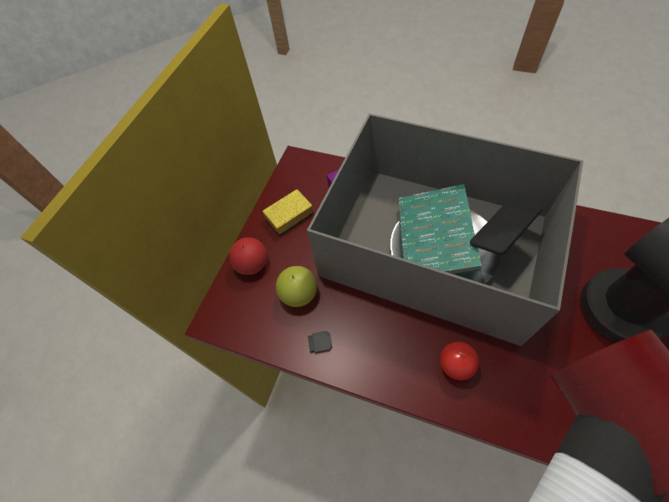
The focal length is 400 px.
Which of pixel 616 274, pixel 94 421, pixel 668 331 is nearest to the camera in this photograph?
pixel 668 331

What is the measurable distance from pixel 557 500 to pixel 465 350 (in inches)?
13.72

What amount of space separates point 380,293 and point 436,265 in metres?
0.119

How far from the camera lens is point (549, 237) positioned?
739 millimetres

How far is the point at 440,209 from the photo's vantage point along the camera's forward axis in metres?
0.798

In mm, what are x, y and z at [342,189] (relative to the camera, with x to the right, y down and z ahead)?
(15, -120, 773)

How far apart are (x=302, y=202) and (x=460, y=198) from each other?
1.090 ft

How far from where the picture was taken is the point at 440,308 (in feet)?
2.336

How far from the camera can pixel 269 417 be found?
1.562 meters

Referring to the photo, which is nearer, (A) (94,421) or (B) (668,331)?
(B) (668,331)

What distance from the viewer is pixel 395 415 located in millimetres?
1528

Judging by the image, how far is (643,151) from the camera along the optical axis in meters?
2.077

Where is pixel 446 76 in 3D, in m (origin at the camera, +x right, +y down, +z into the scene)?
(0.710, -1.101, 2.501)

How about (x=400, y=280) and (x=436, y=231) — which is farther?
(x=436, y=231)

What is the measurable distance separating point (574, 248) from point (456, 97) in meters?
1.865

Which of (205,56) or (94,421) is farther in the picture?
(94,421)

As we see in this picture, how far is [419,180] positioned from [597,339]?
18.20 inches

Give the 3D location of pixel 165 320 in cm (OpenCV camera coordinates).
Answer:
(-34.2, 14.2, 80.3)

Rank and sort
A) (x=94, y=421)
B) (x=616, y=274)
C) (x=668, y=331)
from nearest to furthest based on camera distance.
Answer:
1. (x=668, y=331)
2. (x=616, y=274)
3. (x=94, y=421)

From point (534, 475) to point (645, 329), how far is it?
3.251 feet

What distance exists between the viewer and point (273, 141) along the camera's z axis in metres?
2.333

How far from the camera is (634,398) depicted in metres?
0.314

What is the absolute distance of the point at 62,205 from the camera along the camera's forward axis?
52.2cm
